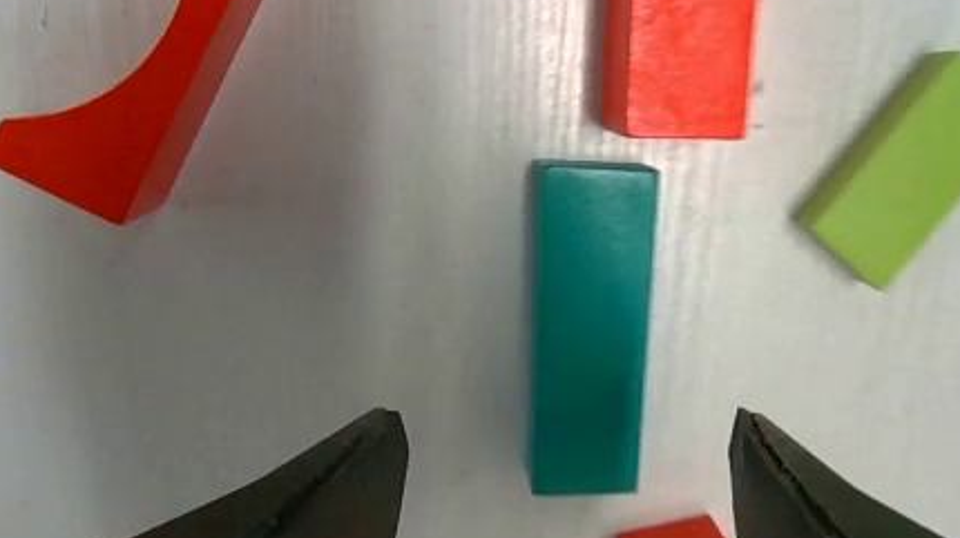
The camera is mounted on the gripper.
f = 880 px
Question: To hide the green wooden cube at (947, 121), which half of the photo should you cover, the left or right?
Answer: right

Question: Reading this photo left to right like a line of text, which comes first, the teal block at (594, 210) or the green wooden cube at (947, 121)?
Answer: the teal block

